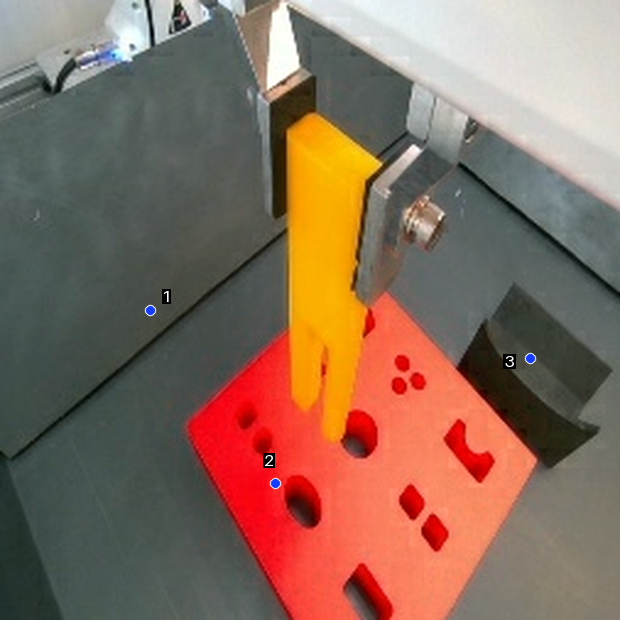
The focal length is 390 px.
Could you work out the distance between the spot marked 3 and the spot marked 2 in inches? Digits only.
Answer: 12.6
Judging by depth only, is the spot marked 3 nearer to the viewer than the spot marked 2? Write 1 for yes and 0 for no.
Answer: 0
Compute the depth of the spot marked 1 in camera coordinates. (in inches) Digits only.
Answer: 16.8
